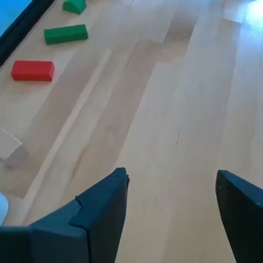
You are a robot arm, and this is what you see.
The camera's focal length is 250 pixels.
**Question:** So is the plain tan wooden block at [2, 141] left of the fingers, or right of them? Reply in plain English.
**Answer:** To center on the plain tan wooden block at [2, 141], the arm must translate left.

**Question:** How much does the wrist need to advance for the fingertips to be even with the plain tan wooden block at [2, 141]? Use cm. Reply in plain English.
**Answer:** Measured along the approach axis, the fingertips are short of the plain tan wooden block at [2, 141] by 20 centimetres.

